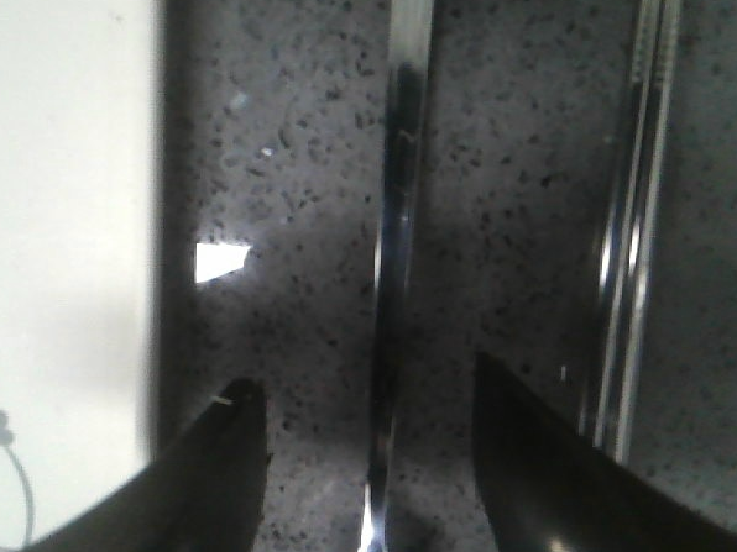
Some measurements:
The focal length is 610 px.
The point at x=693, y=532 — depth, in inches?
~2.6 inches
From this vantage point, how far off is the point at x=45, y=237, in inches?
~5.1 inches
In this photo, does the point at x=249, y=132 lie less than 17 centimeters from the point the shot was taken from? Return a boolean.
true
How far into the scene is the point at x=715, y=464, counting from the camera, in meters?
~0.144 meters
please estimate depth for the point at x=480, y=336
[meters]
~0.136 meters
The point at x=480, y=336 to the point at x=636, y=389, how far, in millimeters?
~37 millimeters
